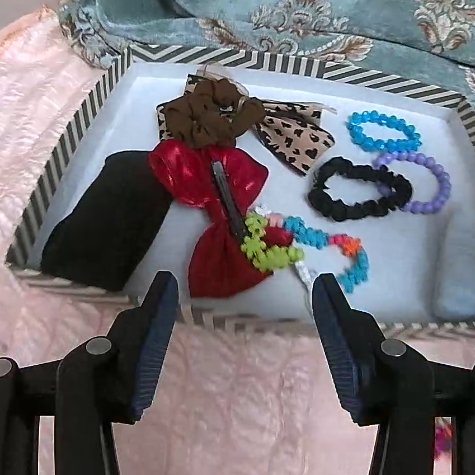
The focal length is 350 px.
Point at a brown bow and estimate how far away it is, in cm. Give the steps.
Location: (215, 111)
Opposite edges: (167, 102), (334, 143)
Size in the image = sqrt((334 - 167)^2 + (143 - 102)^2) = 172 px
Physical size: about 12.4 cm
Depth = focal length * physical size / size in the image = 350 * 12.4 / 172 = 25.2 cm
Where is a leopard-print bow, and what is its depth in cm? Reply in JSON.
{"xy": [290, 131], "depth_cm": 24.7}
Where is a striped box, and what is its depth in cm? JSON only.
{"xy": [137, 52], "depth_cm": 28.7}
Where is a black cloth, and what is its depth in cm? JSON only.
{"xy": [100, 244], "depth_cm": 16.0}
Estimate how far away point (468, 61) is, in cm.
33.7
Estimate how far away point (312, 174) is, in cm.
24.5
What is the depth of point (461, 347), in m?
0.170
